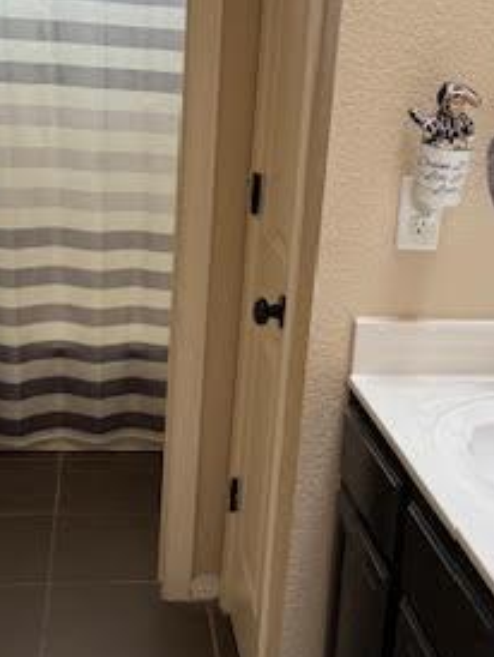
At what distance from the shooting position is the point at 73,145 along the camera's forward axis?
3444 millimetres

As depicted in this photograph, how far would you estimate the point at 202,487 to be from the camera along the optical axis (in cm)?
282

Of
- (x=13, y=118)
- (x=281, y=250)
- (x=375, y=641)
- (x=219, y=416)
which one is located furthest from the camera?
(x=13, y=118)

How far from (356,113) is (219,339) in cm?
102

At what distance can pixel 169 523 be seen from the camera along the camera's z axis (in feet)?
9.28

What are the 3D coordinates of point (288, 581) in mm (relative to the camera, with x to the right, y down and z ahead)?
(80, 480, 2068)

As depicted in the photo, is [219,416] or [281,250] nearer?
[281,250]

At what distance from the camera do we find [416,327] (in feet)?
6.27

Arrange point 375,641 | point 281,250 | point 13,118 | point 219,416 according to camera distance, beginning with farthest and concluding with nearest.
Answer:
point 13,118, point 219,416, point 281,250, point 375,641

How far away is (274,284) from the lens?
231 centimetres

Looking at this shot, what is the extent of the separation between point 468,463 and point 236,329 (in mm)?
1191

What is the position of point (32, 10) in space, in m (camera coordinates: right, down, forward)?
(-0.63, -0.93, 3.31)

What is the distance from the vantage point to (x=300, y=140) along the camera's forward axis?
199 cm

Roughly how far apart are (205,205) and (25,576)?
1124 millimetres

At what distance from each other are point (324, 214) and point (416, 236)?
164 millimetres

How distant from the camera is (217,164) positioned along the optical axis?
2.58 metres

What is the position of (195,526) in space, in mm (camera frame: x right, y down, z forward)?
(-133, 514, 2843)

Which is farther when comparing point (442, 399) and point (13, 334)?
point (13, 334)

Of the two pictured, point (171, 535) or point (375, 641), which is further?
point (171, 535)

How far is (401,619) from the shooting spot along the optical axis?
1623 mm

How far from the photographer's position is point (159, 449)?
149 inches

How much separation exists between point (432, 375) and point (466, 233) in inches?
10.0

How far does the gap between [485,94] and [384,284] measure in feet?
1.16
